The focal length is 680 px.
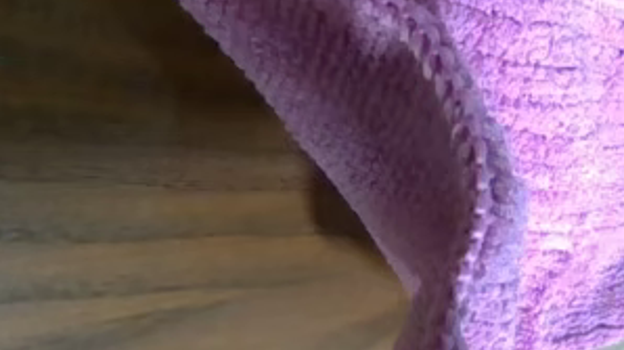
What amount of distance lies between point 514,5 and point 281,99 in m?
0.055

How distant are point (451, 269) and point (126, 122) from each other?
0.165 ft

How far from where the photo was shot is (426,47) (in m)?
0.094

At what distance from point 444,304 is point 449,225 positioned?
0.013m

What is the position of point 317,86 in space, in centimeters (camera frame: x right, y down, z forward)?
(0.1, -1.3, 10.2)

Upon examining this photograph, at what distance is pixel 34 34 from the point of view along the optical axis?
88mm

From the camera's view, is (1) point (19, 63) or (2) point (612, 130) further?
(2) point (612, 130)

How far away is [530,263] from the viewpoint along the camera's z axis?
180mm

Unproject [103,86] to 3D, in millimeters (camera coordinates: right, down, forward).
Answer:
(-27, -12, 96)

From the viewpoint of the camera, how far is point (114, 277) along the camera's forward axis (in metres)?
0.113

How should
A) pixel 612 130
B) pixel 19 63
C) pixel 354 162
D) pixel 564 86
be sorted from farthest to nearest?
pixel 612 130 → pixel 564 86 → pixel 354 162 → pixel 19 63

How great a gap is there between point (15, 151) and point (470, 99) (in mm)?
60

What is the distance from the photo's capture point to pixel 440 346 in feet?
0.284

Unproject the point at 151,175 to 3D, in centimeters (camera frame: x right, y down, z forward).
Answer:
(-2.3, 0.0, 10.8)

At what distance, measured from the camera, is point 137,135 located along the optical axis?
4.05 inches

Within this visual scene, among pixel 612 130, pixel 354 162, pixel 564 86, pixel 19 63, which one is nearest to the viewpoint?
pixel 19 63

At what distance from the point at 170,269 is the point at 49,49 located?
0.145ft

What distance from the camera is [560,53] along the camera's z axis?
5.63 inches

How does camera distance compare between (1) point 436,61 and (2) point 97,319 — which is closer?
(1) point 436,61

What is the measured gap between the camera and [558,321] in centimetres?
21.5

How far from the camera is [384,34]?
0.309 feet

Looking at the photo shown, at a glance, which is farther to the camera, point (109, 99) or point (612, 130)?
point (612, 130)

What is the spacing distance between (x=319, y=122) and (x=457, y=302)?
0.035 metres
